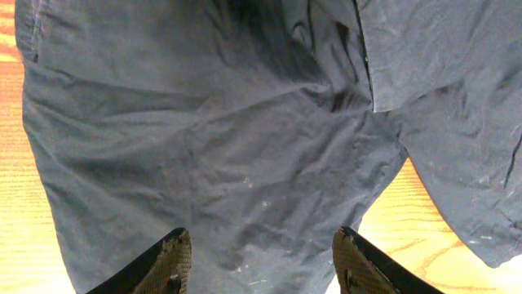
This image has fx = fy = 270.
Prompt: Does the cloth located at column 209, row 130 appear on the left or right relative to the tool tip?
Response: left

Prompt: What's the forward offset of the cloth located at column 209, row 130 from the fingertips along the tool axis?
Response: approx. 129 mm

